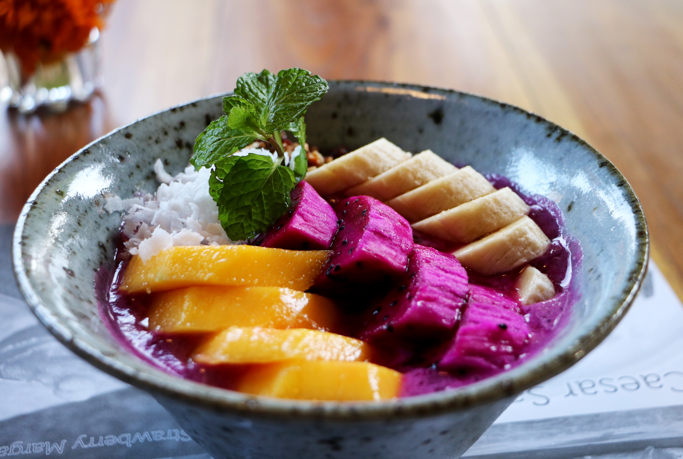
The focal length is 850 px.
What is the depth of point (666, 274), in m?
0.335
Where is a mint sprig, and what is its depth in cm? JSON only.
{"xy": [257, 173], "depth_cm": 27.3}
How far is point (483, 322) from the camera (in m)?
0.229
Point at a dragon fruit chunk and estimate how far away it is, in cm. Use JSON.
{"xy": [421, 298], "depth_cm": 23.2}
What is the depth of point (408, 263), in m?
0.253
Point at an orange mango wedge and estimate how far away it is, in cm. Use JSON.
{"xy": [223, 268], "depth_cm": 24.6}
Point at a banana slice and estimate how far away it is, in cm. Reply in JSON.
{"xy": [476, 217], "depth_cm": 28.3}
